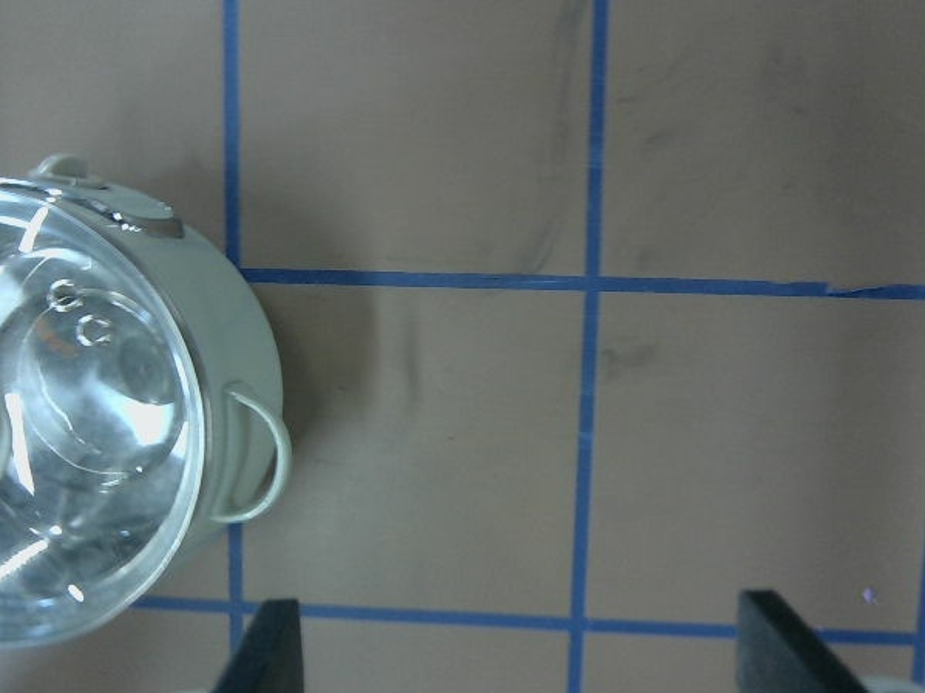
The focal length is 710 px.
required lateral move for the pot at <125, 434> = left
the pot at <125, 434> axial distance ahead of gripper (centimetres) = 27.7
